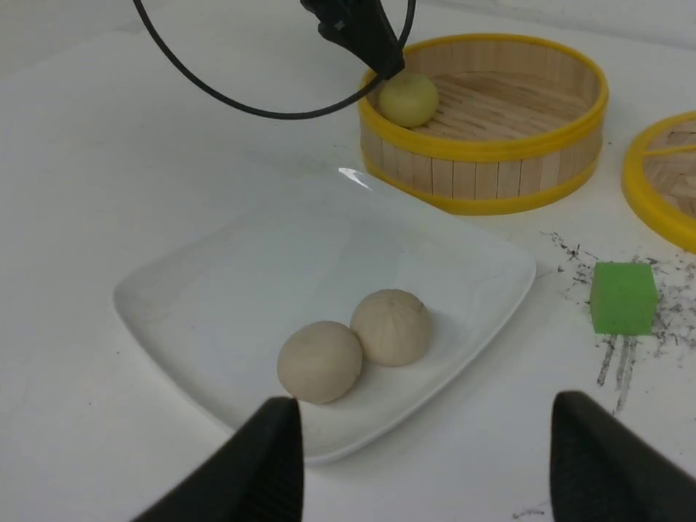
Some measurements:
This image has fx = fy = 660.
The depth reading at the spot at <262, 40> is 88.7 cm.
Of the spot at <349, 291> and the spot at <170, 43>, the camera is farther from the spot at <170, 43>.
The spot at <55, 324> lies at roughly 49.6 cm from the camera.
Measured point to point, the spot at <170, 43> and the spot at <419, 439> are 71.4 cm apart.
